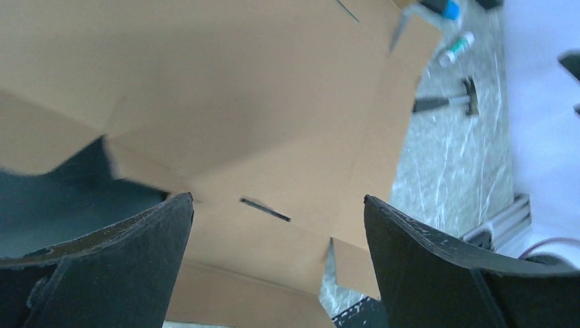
tool tip to the dark handle at [425, 104], distance please
A. 14.4 inches
B. 6.8 inches
A. 14.4 inches
Give the straight-line distance between the cardboard at [244, 96] and the tool tip.
A. 6.5 inches
B. 4.5 inches
C. 13.2 inches
D. 9.2 inches
A. 6.5 inches
